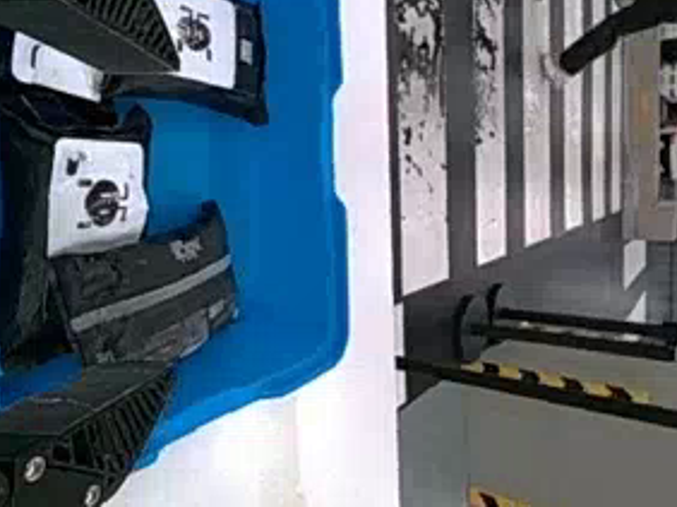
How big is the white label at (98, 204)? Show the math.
True span: about 5.7 cm
Edge pixels: (98, 140), (98, 251)
Apparent span = 251 - 140 = 111 px
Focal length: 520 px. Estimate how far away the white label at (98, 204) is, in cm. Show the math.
Distance = focal length * true span / apparent span = 520 * 5.7 / 111 = 26.7 cm
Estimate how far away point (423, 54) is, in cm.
214.8
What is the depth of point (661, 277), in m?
8.873
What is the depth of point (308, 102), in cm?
37.4
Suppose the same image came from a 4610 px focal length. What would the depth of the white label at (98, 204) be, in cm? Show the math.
Distance = focal length * true span / apparent span = 4610 * 5.7 / 111 = 236.7 cm
